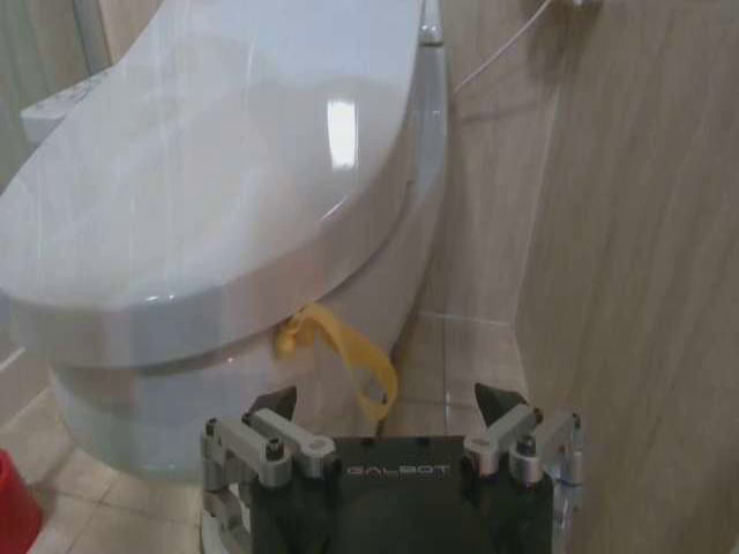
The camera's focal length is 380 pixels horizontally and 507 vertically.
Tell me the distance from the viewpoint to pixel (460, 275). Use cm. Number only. 89.3
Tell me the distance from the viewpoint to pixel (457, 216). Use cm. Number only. 84.3
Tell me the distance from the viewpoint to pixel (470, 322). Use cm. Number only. 93.0
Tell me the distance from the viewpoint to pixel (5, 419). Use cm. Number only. 74.6
